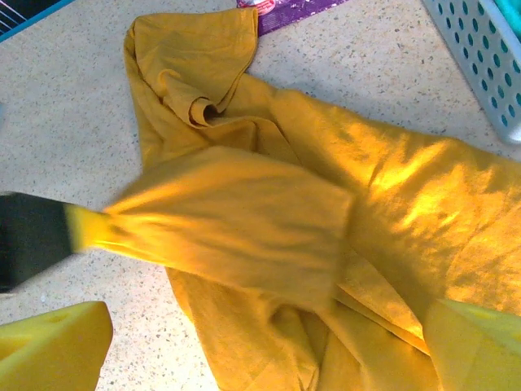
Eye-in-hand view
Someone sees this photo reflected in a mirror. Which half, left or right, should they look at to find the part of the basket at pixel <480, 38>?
left
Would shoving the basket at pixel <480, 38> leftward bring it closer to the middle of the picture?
yes
